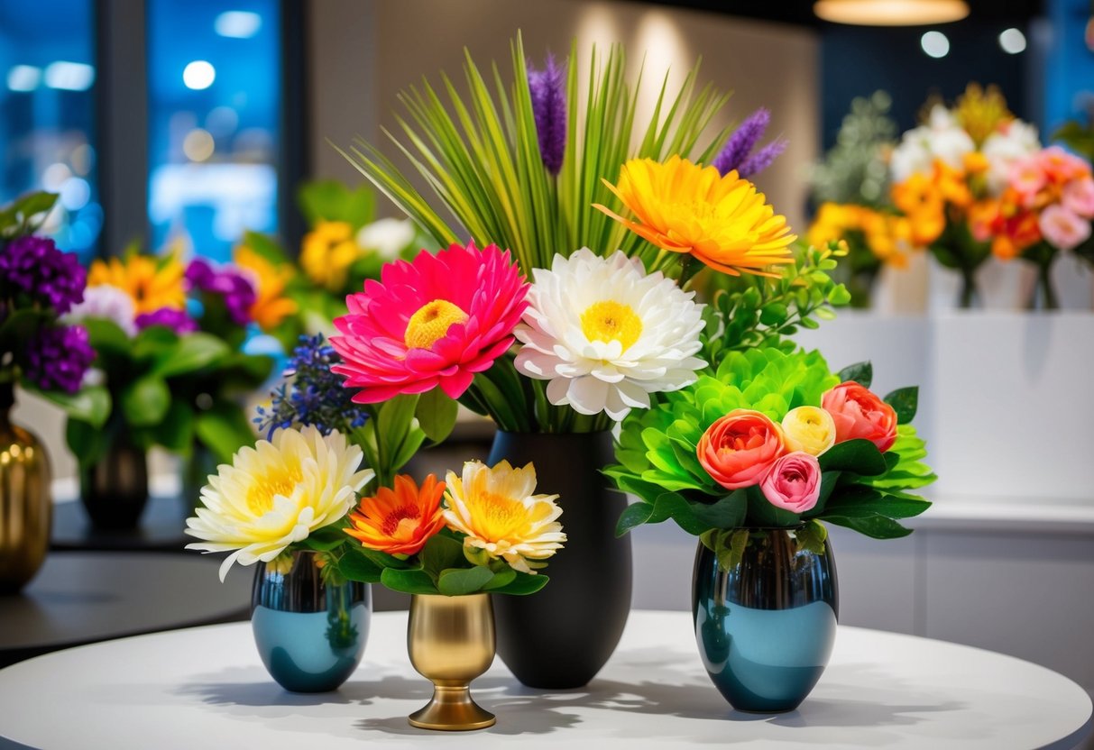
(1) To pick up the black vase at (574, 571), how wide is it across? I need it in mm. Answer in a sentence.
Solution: A gripper closing on the black vase at (574, 571) needs an opening of about 111 millimetres.
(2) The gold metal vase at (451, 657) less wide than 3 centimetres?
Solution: No
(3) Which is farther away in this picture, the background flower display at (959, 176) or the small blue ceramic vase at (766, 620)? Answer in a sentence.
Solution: In terms of distance to the camera, between the background flower display at (959, 176) and the small blue ceramic vase at (766, 620) the larger belongs to the background flower display.
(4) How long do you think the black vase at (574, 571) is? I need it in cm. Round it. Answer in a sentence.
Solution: The longest visible dimension of the black vase at (574, 571) is 21 centimetres.
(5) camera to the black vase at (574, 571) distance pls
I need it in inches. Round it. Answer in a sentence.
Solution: The camera sees the black vase at (574, 571) at a depth of 70 inches.
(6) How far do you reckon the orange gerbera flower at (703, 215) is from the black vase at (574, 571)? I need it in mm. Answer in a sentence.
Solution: The real-world distance between the orange gerbera flower at (703, 215) and the black vase at (574, 571) is approximately 307 millimetres.
